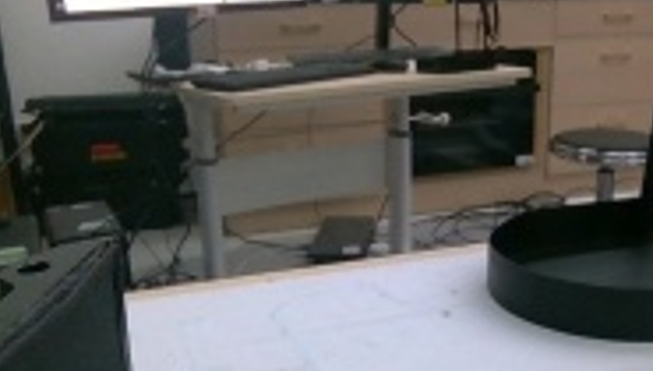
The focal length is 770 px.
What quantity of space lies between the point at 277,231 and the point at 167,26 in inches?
45.10

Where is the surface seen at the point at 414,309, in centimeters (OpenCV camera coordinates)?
(5.2, 7.2, 44.0)

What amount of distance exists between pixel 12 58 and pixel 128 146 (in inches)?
23.35

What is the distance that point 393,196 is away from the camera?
86.53 inches

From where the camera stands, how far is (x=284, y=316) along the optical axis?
43.7cm

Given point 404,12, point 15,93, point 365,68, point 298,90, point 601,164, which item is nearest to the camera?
point 298,90

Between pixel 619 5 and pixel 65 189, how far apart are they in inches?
86.98

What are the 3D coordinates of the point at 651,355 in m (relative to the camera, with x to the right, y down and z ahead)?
(0.163, 0.085, 0.369)

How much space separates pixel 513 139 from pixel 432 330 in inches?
106.22

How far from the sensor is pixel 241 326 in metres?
0.425

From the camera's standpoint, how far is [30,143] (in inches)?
106.19

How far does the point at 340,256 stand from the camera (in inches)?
94.58

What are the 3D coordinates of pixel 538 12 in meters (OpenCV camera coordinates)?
(0.800, -0.647, 2.889)

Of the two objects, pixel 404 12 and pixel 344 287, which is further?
pixel 404 12

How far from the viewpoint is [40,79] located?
297.4 centimetres

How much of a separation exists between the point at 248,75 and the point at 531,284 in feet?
4.311

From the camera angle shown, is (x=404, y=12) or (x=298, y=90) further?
(x=404, y=12)

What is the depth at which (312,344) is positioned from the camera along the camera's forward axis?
400 mm

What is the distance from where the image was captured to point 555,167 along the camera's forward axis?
10.021 ft

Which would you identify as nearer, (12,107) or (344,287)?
(344,287)

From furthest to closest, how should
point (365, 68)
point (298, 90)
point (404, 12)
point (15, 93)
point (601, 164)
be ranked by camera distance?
1. point (15, 93)
2. point (404, 12)
3. point (601, 164)
4. point (365, 68)
5. point (298, 90)

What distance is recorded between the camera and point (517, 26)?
287.3cm

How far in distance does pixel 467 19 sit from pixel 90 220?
1.598 m
